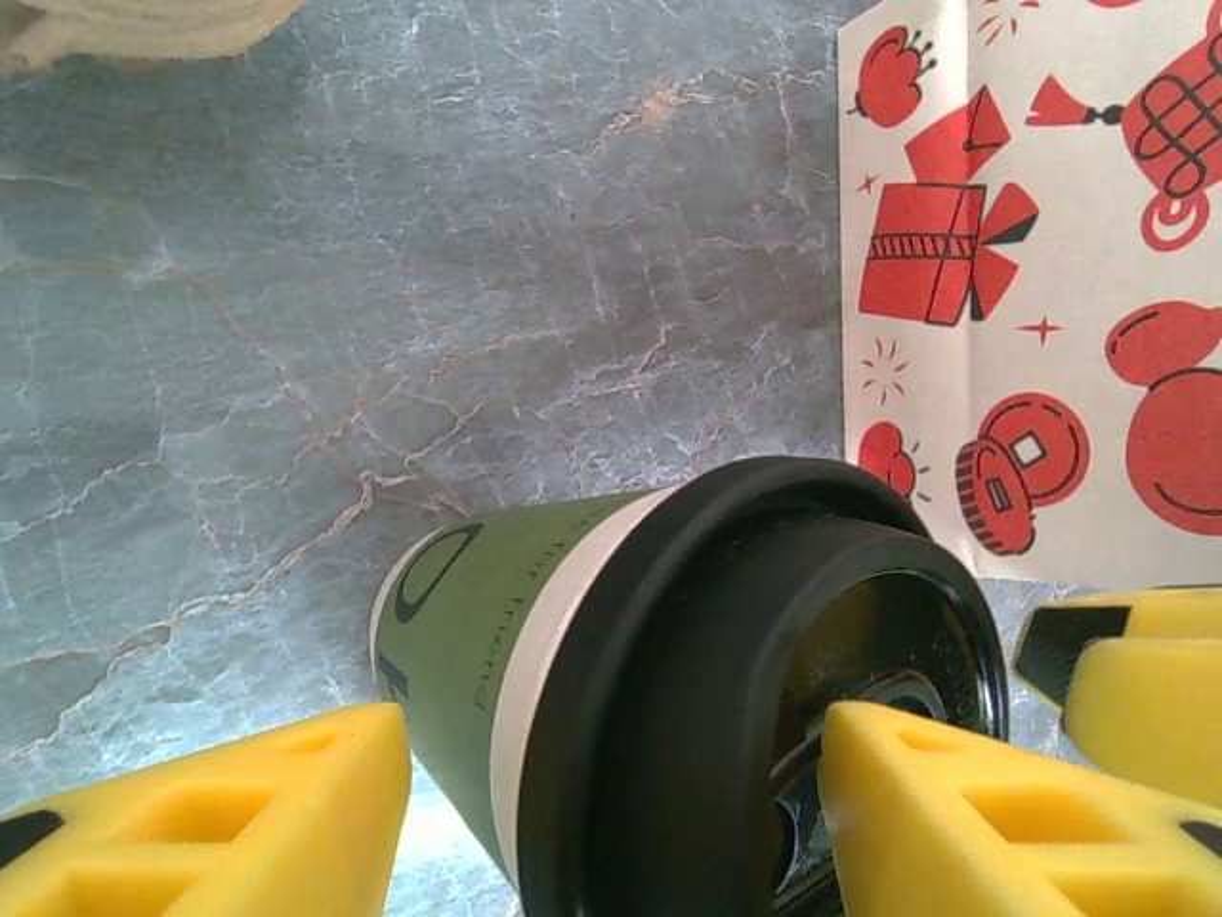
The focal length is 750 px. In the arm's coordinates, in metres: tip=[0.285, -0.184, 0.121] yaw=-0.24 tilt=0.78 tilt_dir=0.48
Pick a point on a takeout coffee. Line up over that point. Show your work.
Takeout coffee: pixel (617, 669)
Spot straight below the gripper: (611, 738)
Gap right in the picture ≈ 0.000 m
Gap up in the picture ≈ 0.009 m
Picture right, in the arm's axes = (cos(yaw), sin(yaw)) = (cos(-0.24), sin(-0.24)) = (0.971, -0.238)
Picture up, in the arm's axes = (-sin(yaw), cos(yaw)) = (0.238, 0.971)
Move = gap right · picture right + gap up · picture up = 0.000 · (0.971, -0.238) + 0.009 · (0.238, 0.971) = (0.002, 0.009) m
Target = tip + move = (0.285, -0.184) + (0.002, 0.009) = (0.287, -0.175) m
Length of the move = √(0.002² + 0.009²) = 0.009 m
Lined up before moving (within 0.02 m)? 0.009 < 0.02, so yes
